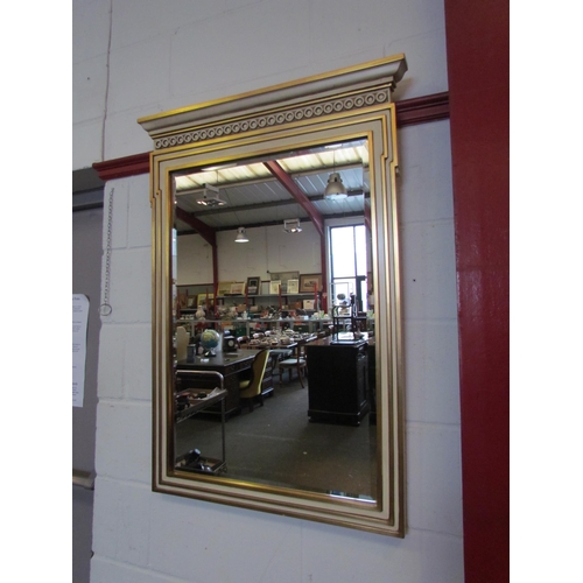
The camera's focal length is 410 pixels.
Report the depth value at the gilt mirror frame seen at x=268, y=135.
41.5in

Depth reading at the mirror cornice seen at x=278, y=104?
40.9in

Measure the straight-line distance from the gilt mirror frame seen at x=268, y=135 to the mirror cornice seen at x=278, y=104.
3.1in

distance camera the spot at pixel x=438, y=429
35.8in

what is distance between the spot at pixel x=442, y=477 and the spot at pixel x=175, y=25
56.5in

In the actual world, the spot at pixel x=438, y=429 is how far from the spot at pixel x=251, y=445?
19.6in

